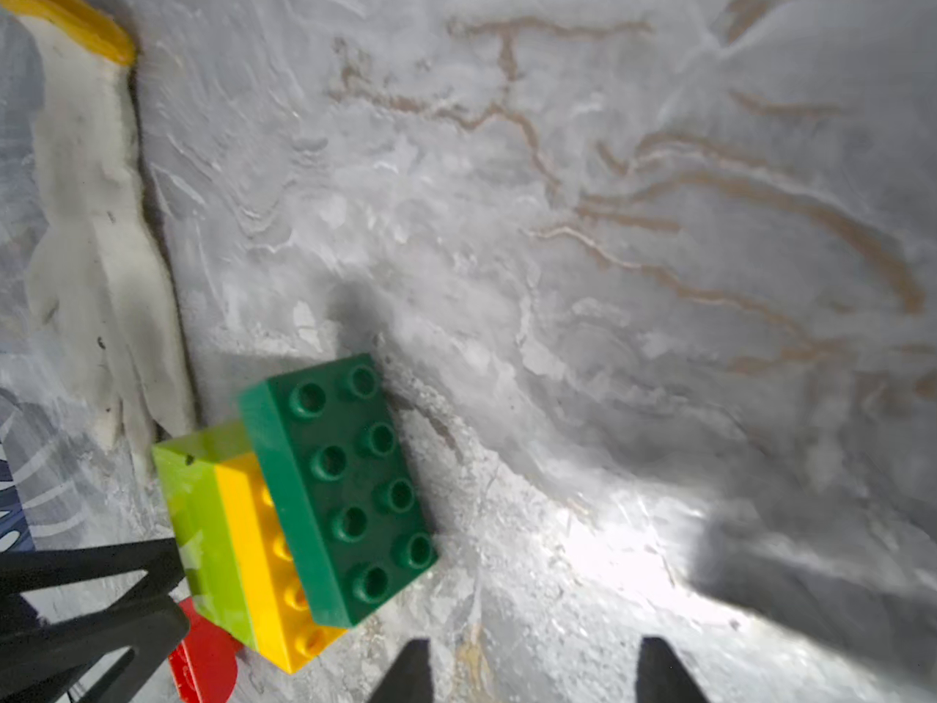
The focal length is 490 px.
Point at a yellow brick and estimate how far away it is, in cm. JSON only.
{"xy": [289, 633], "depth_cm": 14.3}
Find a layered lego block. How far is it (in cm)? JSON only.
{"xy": [318, 420], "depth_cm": 12.6}
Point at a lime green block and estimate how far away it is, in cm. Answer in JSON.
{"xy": [186, 456], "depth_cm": 15.6}
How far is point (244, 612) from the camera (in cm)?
15.6
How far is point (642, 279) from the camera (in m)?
0.098
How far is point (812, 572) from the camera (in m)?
0.093
